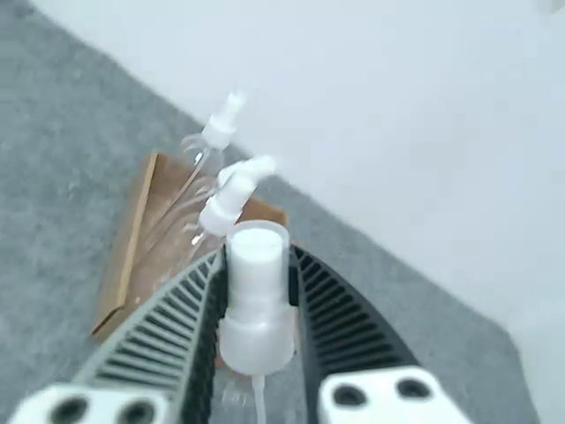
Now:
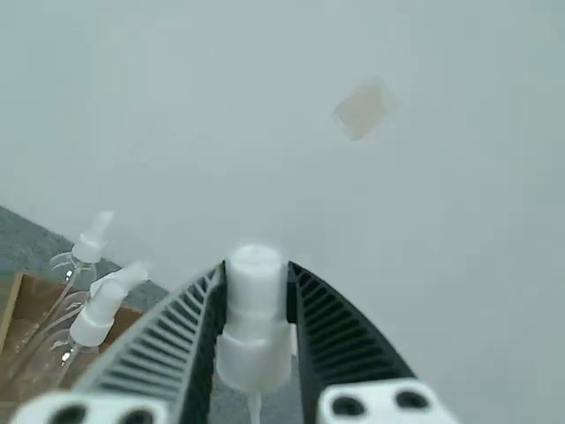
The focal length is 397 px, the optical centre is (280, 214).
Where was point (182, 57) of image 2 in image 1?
out of view
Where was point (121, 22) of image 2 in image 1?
out of view
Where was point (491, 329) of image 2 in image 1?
out of view
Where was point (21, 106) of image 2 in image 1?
out of view
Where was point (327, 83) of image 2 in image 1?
out of view
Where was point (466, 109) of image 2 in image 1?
out of view
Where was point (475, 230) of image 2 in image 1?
out of view
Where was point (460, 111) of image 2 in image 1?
out of view
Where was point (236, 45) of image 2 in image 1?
out of view
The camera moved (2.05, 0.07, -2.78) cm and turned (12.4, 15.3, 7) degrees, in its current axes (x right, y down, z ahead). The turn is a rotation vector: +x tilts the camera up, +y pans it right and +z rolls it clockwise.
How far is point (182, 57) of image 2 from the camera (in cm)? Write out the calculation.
Match in image 1: out of view, so can't triangulate
Depth by eye ≈ 43.6 cm
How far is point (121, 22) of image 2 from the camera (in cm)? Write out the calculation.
Match in image 1: out of view, so can't triangulate
Depth by eye ≈ 41.0 cm
